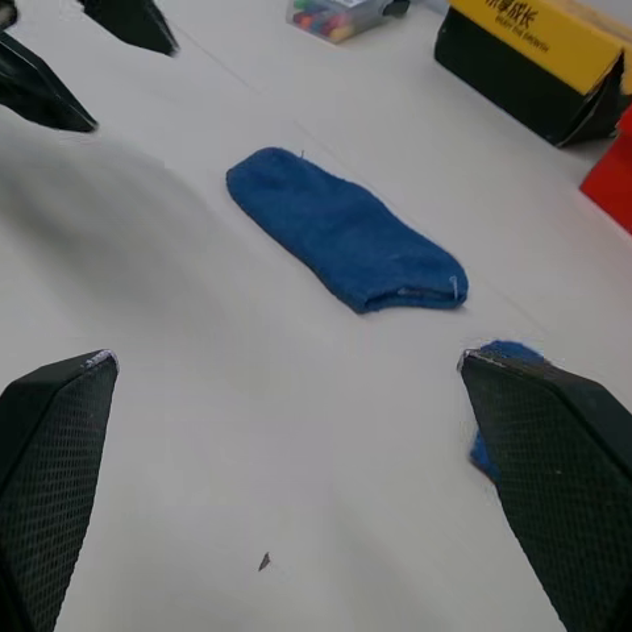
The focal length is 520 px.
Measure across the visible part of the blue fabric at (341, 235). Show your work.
Physical size ≈ 16.3 cm
Opposite edges: (245, 160), (434, 307)
Size in pixels = √((434 - 245)² + (307 - 160)²) = 239 px
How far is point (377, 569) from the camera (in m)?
0.196
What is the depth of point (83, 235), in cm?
28.6
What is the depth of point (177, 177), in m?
0.343
